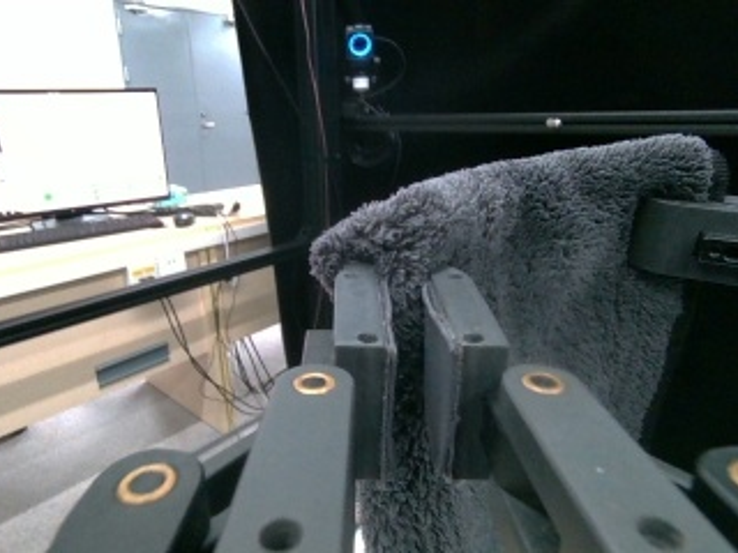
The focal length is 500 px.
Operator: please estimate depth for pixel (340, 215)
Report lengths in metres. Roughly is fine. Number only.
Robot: 1.43
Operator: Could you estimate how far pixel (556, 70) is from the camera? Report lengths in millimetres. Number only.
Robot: 1027
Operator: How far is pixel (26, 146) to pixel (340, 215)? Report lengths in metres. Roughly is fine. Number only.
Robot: 0.92
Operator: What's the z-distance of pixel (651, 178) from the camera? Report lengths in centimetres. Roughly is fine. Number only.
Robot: 17
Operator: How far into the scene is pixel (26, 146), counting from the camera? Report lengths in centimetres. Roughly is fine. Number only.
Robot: 138
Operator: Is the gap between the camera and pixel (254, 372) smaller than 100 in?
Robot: Yes.
